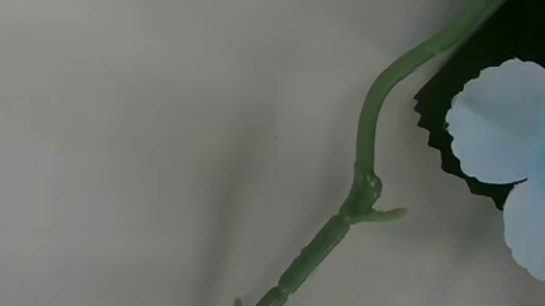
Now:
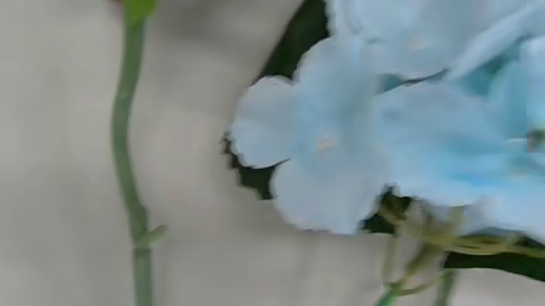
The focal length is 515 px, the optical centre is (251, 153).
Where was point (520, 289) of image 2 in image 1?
out of view
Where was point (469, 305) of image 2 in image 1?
out of view
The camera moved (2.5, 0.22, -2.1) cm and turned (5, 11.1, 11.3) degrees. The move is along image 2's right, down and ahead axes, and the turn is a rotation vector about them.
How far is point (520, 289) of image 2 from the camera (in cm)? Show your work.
Match in image 1: out of view, so can't triangulate
Estimated depth ~ 26.4 cm
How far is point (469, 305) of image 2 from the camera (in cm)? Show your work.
Match in image 1: out of view, so can't triangulate
Estimated depth ~ 25.1 cm
